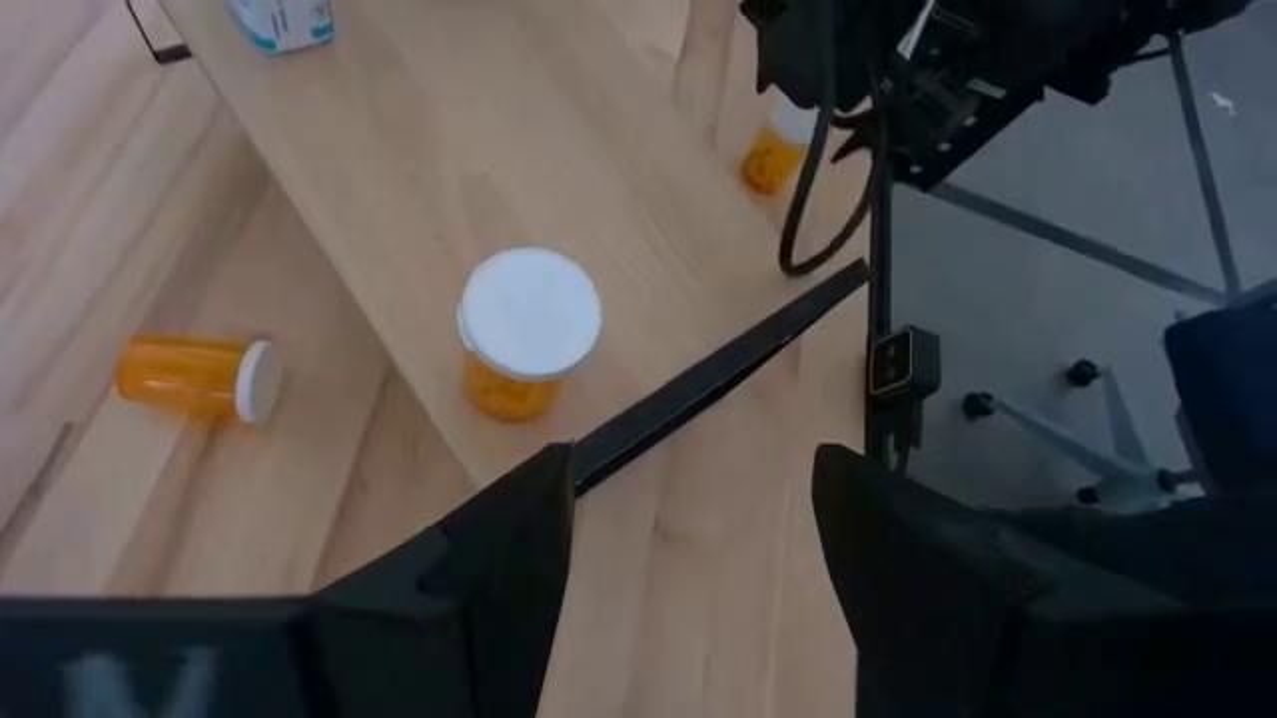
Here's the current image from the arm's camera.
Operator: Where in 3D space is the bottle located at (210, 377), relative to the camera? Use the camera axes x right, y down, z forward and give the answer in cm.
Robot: [-22.8, 0.7, 33.8]
